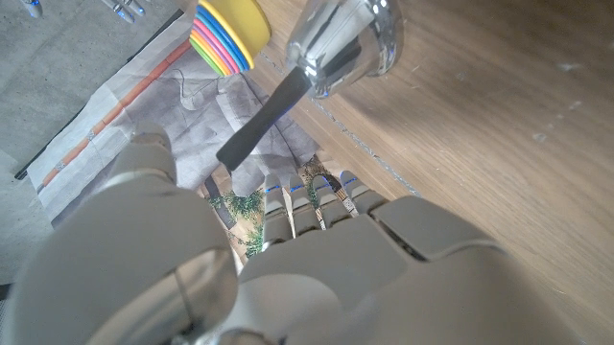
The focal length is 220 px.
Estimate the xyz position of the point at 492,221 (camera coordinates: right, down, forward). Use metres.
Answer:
(0.170, 0.036, 0.192)

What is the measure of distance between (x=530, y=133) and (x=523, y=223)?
0.091 m

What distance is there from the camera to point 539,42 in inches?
3.15

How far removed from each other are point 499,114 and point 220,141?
68.5cm

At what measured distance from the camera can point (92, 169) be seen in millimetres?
747

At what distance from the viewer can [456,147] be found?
0.158 meters

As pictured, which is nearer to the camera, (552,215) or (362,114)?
(552,215)

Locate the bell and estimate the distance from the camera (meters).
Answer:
(338, 43), 0.111 meters

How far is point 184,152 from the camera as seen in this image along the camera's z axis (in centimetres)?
70.5

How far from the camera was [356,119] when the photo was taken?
0.264 meters

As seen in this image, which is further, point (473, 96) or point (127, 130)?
point (127, 130)

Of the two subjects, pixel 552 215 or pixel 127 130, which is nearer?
pixel 552 215

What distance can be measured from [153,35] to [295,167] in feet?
2.533

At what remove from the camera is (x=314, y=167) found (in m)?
0.592

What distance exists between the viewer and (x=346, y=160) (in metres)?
0.463

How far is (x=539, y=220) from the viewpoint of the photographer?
14.6cm

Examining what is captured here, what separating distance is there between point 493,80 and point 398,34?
0.051 meters

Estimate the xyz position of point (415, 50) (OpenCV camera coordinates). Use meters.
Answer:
(0.066, -0.068, 0.124)
